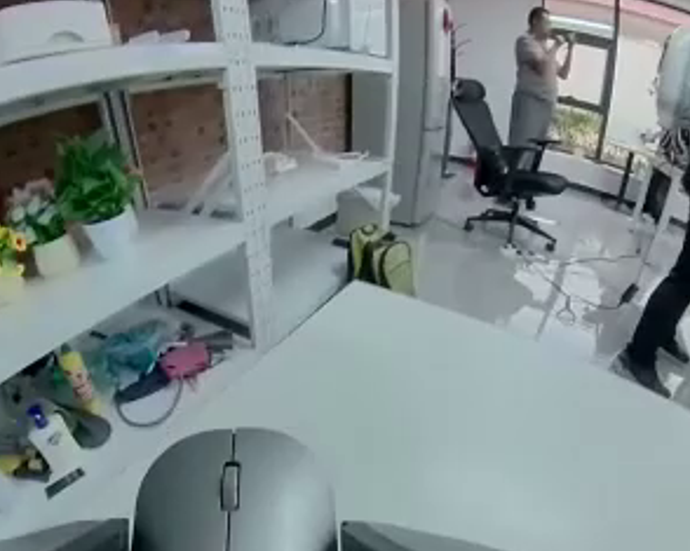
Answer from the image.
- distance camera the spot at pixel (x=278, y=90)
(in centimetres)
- About 184.4cm.
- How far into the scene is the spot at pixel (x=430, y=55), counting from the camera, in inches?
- 83.7in from the camera.
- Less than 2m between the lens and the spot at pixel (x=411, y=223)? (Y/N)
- N
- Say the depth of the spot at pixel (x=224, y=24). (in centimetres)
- Maybe 69.3cm.
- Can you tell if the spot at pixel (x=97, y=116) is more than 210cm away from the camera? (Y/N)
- N
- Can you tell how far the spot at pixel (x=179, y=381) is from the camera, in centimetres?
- Somewhere near 94.0cm.
